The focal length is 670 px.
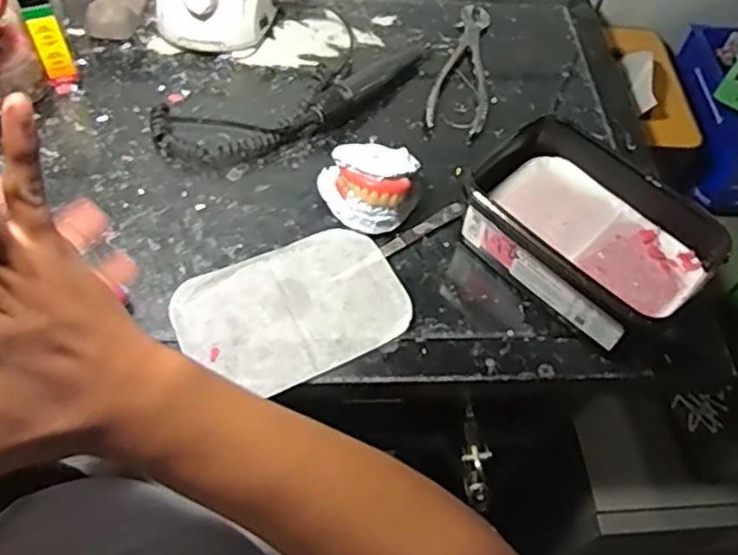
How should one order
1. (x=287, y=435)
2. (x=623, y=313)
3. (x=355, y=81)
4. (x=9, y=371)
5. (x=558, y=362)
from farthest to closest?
(x=355, y=81) → (x=558, y=362) → (x=623, y=313) → (x=287, y=435) → (x=9, y=371)

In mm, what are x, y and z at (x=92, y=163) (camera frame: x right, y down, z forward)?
(-236, -97, 572)

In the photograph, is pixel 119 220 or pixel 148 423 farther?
pixel 119 220

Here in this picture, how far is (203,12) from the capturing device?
0.619 metres

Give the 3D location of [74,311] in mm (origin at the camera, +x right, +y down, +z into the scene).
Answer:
(-139, 16, 316)

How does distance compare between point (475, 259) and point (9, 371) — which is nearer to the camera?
point (9, 371)

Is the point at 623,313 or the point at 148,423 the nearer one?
the point at 148,423

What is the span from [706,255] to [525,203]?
0.141m

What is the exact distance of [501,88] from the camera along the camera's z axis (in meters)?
0.671

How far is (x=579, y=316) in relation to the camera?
49.9cm

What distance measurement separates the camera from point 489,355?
1.666 feet

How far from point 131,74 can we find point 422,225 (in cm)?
32.0

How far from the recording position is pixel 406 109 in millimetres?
647

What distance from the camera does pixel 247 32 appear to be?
0.650m

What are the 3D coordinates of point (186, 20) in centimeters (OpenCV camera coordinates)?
(-17.2, -24.3, 63.4)

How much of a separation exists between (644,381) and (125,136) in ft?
1.568

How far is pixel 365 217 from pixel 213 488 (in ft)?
0.875

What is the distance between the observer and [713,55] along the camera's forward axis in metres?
0.835

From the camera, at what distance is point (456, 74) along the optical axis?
673 mm

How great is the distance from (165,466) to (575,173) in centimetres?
41.1

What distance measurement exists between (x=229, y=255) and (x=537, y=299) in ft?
0.809

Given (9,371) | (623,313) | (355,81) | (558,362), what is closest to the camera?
(9,371)

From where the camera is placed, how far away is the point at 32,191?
308 mm
